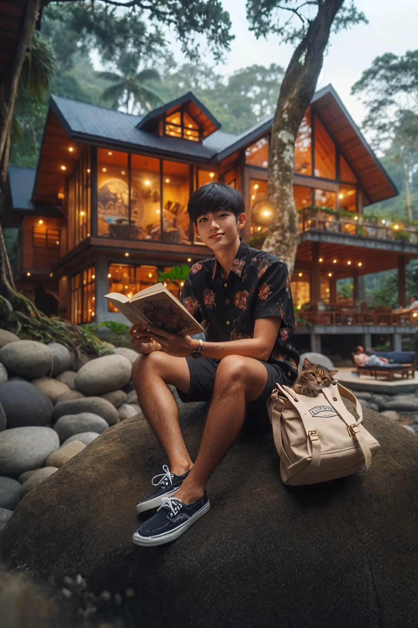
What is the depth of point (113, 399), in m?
5.941
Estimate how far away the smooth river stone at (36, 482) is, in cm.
352.1
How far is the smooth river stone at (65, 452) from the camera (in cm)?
395.1
